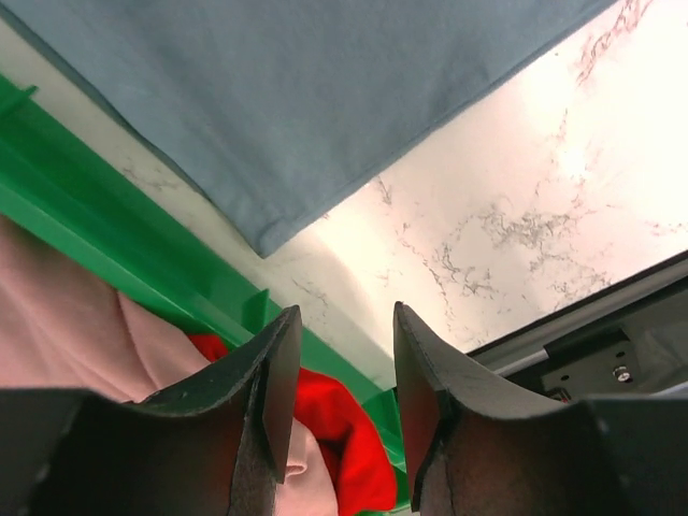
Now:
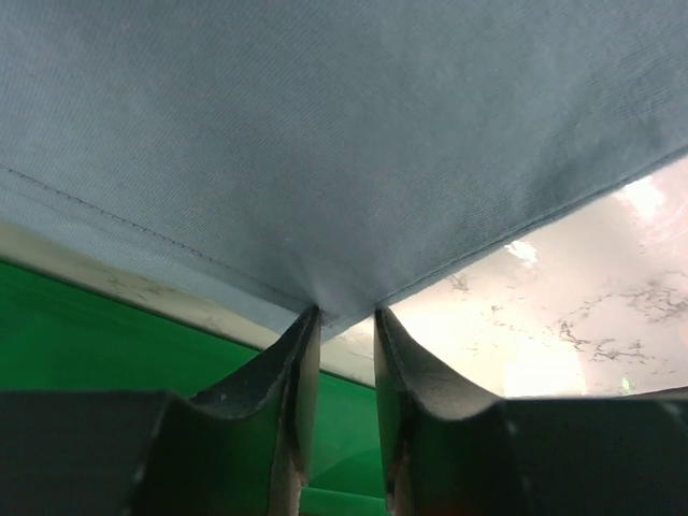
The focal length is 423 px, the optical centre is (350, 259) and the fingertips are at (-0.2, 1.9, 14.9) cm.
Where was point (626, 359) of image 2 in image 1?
[482, 293]
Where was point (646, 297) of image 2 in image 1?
[491, 220]
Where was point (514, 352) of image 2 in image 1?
[412, 282]
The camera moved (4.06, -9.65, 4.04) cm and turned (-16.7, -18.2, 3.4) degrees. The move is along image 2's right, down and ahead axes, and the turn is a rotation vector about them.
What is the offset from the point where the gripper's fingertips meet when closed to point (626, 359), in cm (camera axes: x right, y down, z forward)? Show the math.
Same point in image 1: (482, 293)
Lens distortion: small
Corrected for the turn = (482, 293) rotated by (16.7, 18.2, -3.4) degrees = (657, 148)
Shift in y = 148 - 359 = -211 px
Pixels from centre = 148 - 259 = -111 px
Depth = (focal length * move down - pixels from centre * move ahead) / shift = (423 * (-9.65) - (-111) * 4.04) / (-211) = (-4081.95 - (-448.44)) / (-211) = -3633.51 / (-211) = 17.2 cm
Right of the camera ~ 11.4 cm
Down from the camera ~ 4.1 cm
Offset = (right, down, depth) - fingertips = (11.4, 4.1, 17.2) - (-0.2, 1.9, 14.9) = (11.6, 2.2, 2.3) cm
Between the fingers? no
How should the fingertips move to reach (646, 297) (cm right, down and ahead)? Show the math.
Same point in image 1: (491, 220)
Lens distortion: small
Corrected for the turn = (491, 220) rotated by (16.7, 18.2, -3.4) degrees = (679, 50)
Shift in y = 50 - 297 = -247 px
Pixels from centre = 50 - 259 = -209 px
Depth = (focal length * move down - pixels from centre * move ahead) / shift = (423 * (-9.65) - (-209) * 4.04) / (-247) = (-4081.95 - (-844.36)) / (-247) = -3237.59 / (-247) = 13.1 cm
Right of the camera = (x - centre x) * depth / focal length = (646 - 350) * 13.1 / 423 = 9.2 cm
Down from the camera = (y - centre y) * depth / focal length = (297 - 259) * 13.1 / 423 = 1.2 cm
Offset = (right, down, depth) - fingertips = (9.2, 1.2, 13.1) - (-0.2, 1.9, 14.9) = (9.4, -0.7, -1.8) cm
Between the fingers? no
